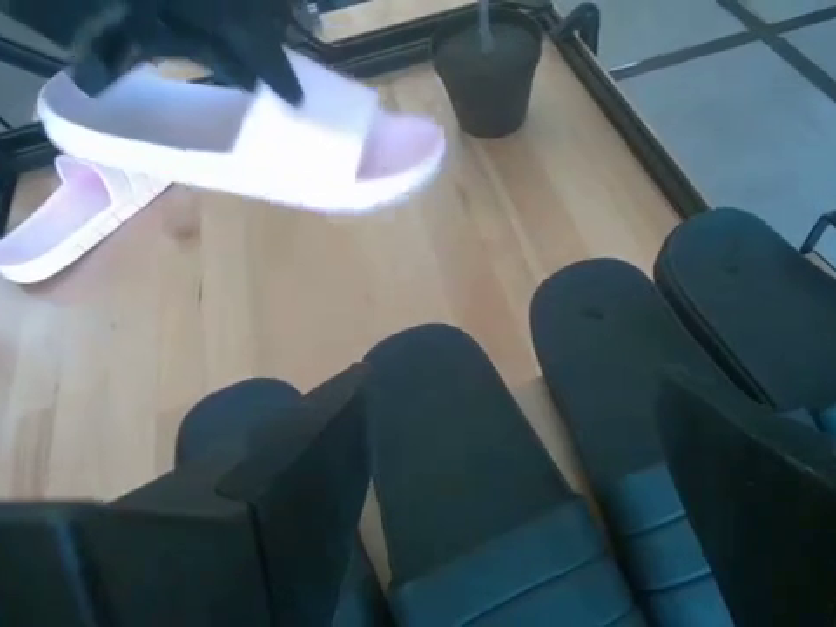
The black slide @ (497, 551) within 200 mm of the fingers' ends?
Yes.
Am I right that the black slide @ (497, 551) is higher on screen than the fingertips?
No.
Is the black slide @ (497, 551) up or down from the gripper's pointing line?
Down.
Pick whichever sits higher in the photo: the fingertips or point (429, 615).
The fingertips.
